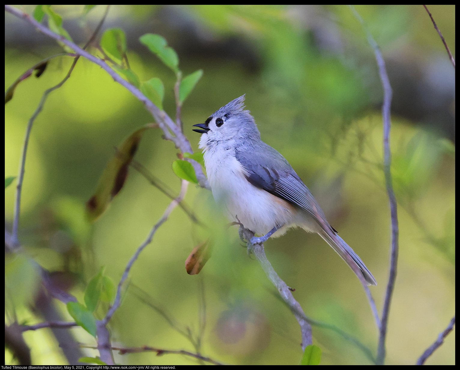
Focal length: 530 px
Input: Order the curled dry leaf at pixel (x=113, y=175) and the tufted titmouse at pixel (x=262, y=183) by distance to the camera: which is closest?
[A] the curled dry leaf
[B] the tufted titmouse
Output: [A] the curled dry leaf
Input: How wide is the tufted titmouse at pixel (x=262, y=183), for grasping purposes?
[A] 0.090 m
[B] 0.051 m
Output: [B] 0.051 m
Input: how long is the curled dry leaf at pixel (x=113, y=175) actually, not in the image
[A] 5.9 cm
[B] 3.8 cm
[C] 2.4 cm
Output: [A] 5.9 cm
